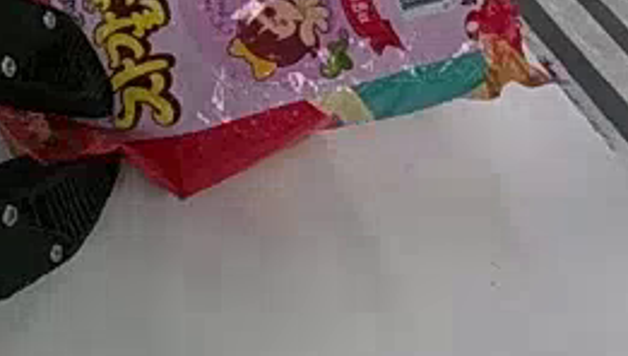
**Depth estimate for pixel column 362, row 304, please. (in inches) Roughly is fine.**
around 9 in

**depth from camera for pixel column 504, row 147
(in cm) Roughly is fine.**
around 35 cm

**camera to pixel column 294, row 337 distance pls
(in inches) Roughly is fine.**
around 8 in

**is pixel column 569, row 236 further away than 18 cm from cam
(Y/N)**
Y

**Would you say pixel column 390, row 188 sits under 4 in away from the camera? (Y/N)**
N

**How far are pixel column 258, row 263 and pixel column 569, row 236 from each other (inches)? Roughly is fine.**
around 8 in

